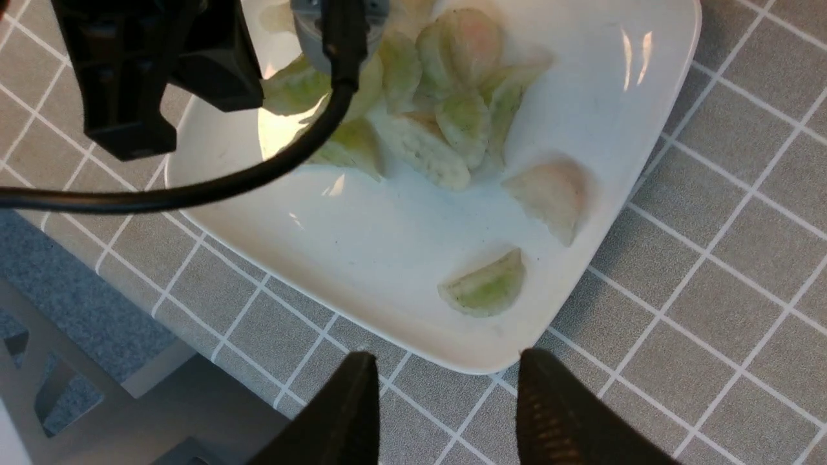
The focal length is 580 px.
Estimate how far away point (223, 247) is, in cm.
36.1
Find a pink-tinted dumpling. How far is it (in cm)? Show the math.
Position in the image: (546, 194)
Edges: (528, 168), (585, 216)
Size in pixels = √((585 - 528)² + (216 - 168)²) = 75 px
Actual size ≈ 3.9 cm
Depth = focal length · actual size / size in pixels = 580 · 3.9 / 75 = 30.2 cm
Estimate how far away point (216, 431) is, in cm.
59.2
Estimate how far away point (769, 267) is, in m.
0.305
